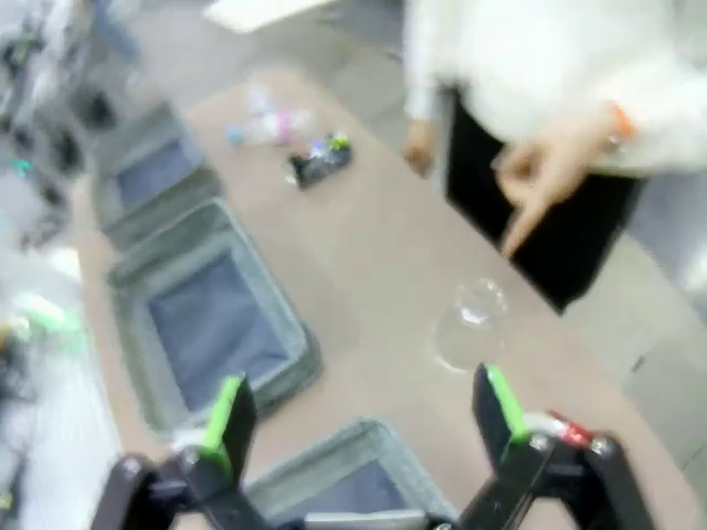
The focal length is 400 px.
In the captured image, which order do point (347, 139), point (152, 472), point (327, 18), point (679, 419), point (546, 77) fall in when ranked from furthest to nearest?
point (327, 18) → point (679, 419) → point (347, 139) → point (546, 77) → point (152, 472)

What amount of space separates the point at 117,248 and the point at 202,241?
0.569 feet

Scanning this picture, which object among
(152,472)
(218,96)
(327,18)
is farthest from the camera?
(327,18)

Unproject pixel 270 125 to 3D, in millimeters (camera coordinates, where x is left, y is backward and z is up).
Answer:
(147, -698, 274)

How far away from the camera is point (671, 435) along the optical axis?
1.114 metres

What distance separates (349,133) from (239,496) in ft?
2.351

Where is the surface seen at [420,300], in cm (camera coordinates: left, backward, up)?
(-9.3, -52.6, -3.5)

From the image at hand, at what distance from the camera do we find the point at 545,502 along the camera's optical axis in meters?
0.366

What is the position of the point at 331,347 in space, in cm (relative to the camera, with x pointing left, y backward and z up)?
(2.3, -50.7, -9.3)

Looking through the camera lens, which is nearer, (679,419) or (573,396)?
(573,396)

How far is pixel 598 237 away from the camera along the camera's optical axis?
1.842 feet

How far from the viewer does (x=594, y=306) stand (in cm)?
146.4

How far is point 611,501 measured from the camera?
0.065 meters

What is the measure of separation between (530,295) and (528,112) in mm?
244

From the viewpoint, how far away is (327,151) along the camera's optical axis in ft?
2.114

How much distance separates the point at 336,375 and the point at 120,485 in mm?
418

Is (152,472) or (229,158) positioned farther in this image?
(229,158)

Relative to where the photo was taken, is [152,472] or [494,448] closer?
[152,472]

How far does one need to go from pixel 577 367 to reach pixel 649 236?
55.64 inches

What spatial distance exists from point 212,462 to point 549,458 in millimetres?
85

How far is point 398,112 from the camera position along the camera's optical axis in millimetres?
2171

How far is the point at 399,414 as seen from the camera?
0.451 metres

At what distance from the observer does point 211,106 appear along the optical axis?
861 mm
